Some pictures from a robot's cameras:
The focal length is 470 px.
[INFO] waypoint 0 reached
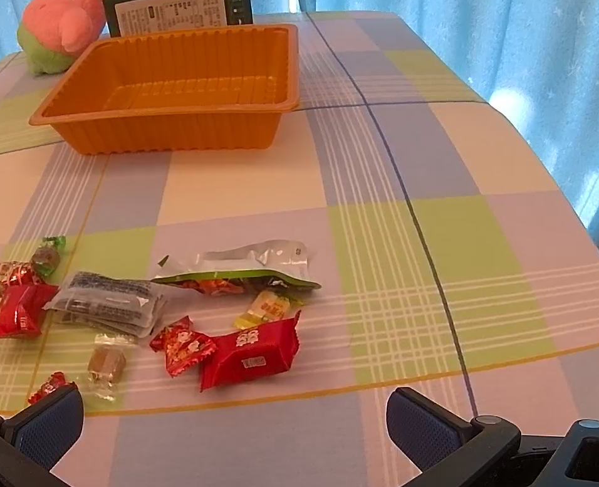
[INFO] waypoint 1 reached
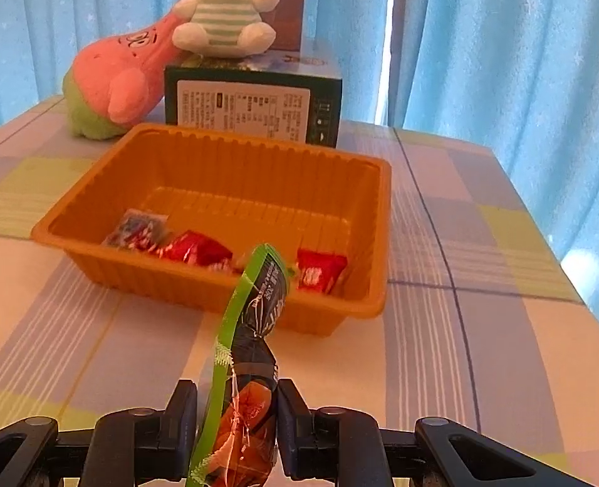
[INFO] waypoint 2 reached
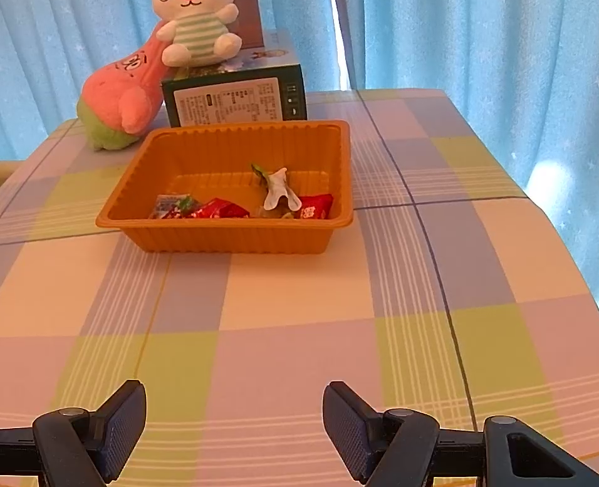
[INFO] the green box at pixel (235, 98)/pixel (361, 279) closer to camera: Pixel (361, 279).
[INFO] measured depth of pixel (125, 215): 527 mm.
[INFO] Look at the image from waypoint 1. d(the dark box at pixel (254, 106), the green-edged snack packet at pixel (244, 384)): 457 mm.
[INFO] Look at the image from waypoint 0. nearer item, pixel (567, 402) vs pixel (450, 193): Pixel (567, 402).
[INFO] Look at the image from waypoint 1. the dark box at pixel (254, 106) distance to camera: 529 mm.
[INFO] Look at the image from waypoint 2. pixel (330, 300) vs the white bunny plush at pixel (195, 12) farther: The white bunny plush at pixel (195, 12).
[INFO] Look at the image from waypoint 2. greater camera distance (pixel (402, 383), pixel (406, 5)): Pixel (406, 5).
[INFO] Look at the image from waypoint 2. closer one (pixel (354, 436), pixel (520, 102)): Pixel (354, 436).
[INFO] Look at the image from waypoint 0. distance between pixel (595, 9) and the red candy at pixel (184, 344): 1003 mm.
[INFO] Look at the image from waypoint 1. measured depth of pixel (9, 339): 319 mm.
